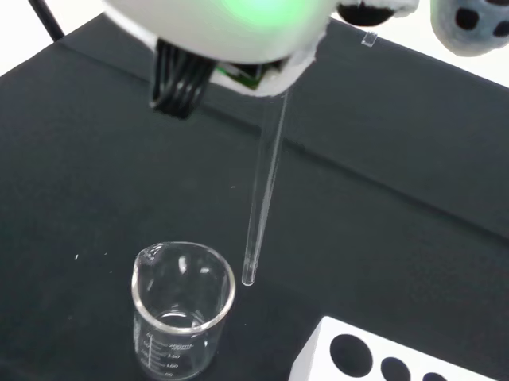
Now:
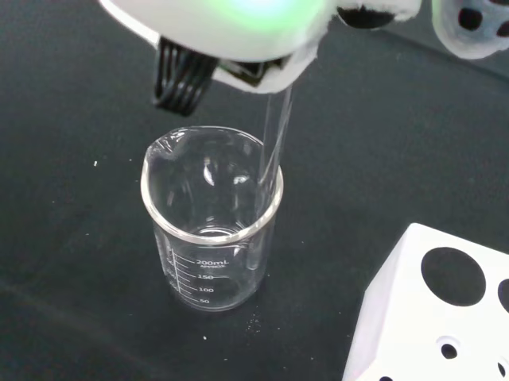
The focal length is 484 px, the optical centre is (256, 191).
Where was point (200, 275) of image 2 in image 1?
[170, 355]
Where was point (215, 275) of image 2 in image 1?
[181, 354]
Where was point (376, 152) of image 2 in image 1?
[305, 250]
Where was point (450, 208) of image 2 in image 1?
[359, 297]
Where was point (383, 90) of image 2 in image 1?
[311, 199]
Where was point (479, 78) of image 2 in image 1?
[383, 191]
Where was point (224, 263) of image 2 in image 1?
[190, 346]
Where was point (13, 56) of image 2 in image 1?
[7, 159]
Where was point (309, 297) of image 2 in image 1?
[250, 370]
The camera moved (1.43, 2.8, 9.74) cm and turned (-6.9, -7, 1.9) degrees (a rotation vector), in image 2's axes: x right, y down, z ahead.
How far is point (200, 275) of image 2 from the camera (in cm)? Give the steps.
Same point in image 1: (170, 355)
Lens distortion: small
Corrected for the turn = (170, 355) rotated by (6.9, 7, -1.9) degrees = (236, 292)
Parallax in x = 236 - 200 = 36 px
Pixels from centre = 236 - 256 = -20 px
Depth = (focal length * move right - pixels from centre * move ahead) / parallax = (484 * 1.43 - (-20) * 9.74) / 36 = (692.12 - (-194.8)) / 36 = 886.92 / 36 = 24.6 cm
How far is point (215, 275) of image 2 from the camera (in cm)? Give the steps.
Same point in image 1: (181, 354)
Lens distortion: small
Corrected for the turn = (181, 354) rotated by (6.9, 7, -1.9) degrees = (246, 291)
Parallax in x = 246 - 215 = 31 px
Pixels from centre = 246 - 256 = -10 px
Depth = (focal length * move right - pixels from centre * move ahead) / parallax = (484 * 1.43 - (-10) * 9.74) / 31 = (692.12 - (-97.4)) / 31 = 789.52 / 31 = 25.5 cm
